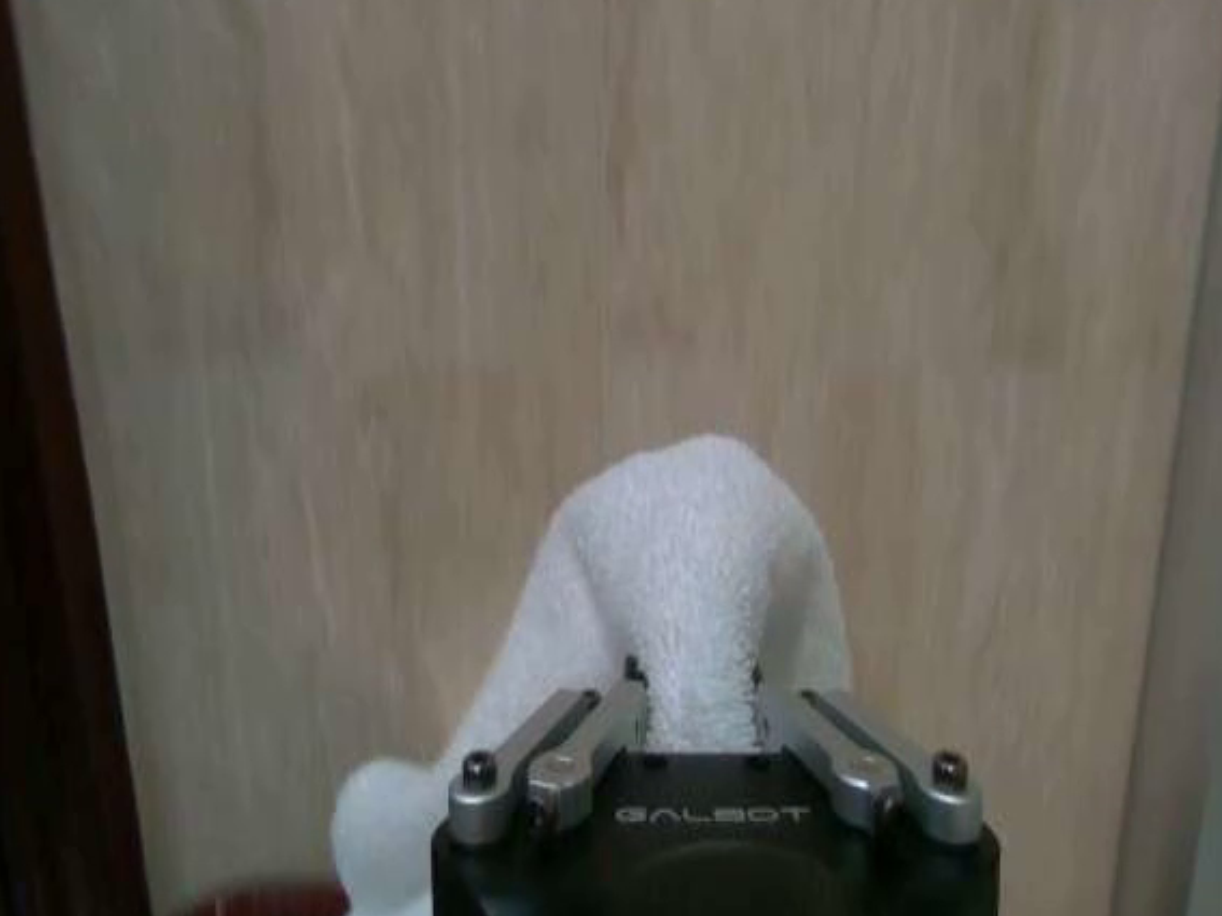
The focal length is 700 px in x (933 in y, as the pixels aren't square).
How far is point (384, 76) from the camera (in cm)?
28.8
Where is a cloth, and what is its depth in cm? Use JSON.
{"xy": [679, 576], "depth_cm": 19.0}
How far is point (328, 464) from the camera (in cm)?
31.8
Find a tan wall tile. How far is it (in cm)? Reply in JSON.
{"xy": [602, 238], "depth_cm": 29.9}
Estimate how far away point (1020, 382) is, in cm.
30.9
